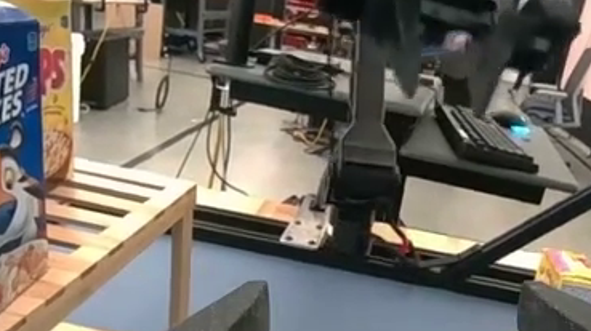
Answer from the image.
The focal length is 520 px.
Which of pixel column 128, row 195 or pixel column 184, row 309 is the shorter distance from the camera?
=> Pixel column 128, row 195
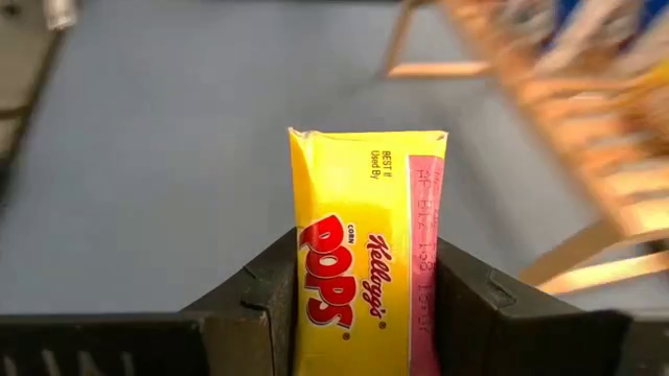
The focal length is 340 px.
Which of pixel column 82, row 170 or pixel column 532, row 106 is the shorter distance from the camera?
=> Pixel column 532, row 106
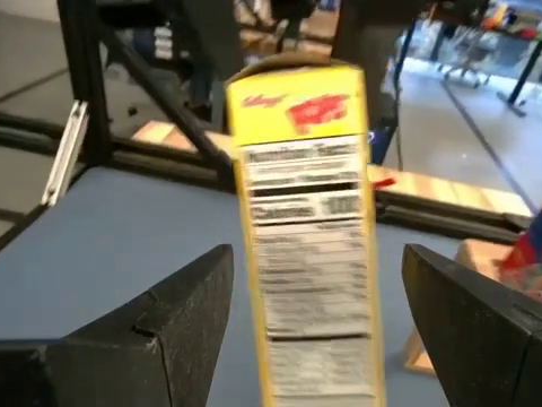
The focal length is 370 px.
Which of pixel column 498, row 338 or pixel column 461, row 130 is the shorter distance from the camera?
=> Pixel column 498, row 338
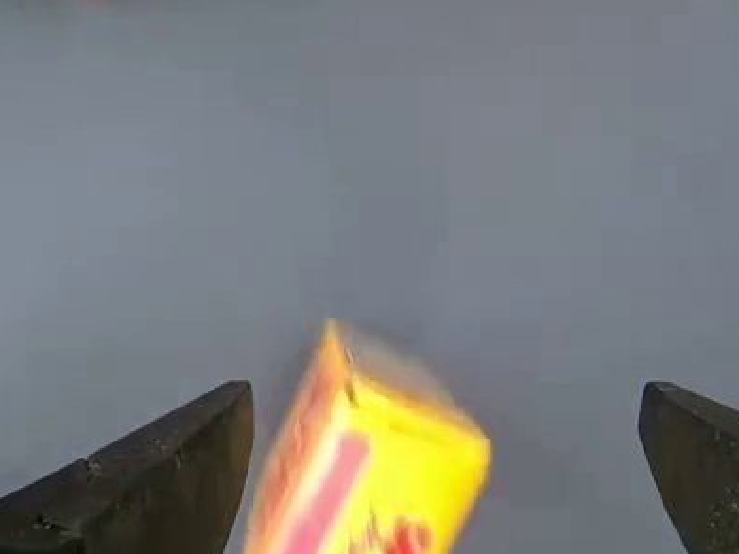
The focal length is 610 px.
Which of pixel column 84, row 530 or pixel column 609, row 477 is the shorter distance from the camera?
=> Pixel column 84, row 530
